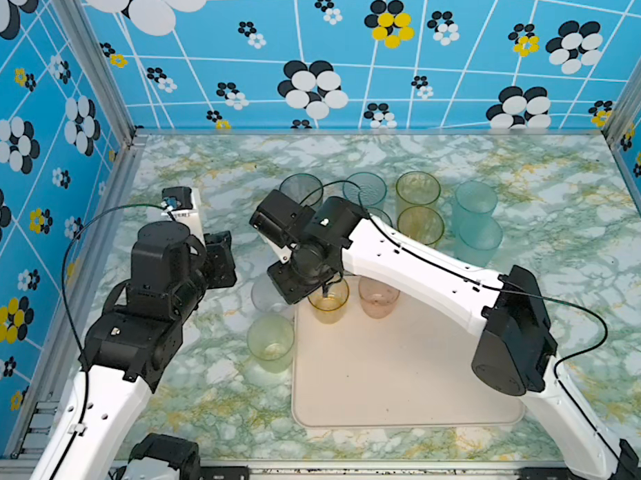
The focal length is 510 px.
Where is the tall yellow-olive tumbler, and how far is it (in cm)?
(415, 184), 97.6 cm
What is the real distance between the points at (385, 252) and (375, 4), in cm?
61.0
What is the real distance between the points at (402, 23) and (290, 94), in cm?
31.0
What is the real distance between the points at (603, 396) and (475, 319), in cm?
48.0
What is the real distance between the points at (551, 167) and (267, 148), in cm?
66.0
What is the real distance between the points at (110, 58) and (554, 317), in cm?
104.5
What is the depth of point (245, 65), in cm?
111.3
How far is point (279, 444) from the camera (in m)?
0.802
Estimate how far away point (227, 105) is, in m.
1.224
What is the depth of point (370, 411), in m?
0.831
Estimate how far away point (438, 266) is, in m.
0.566
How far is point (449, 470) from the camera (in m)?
0.783
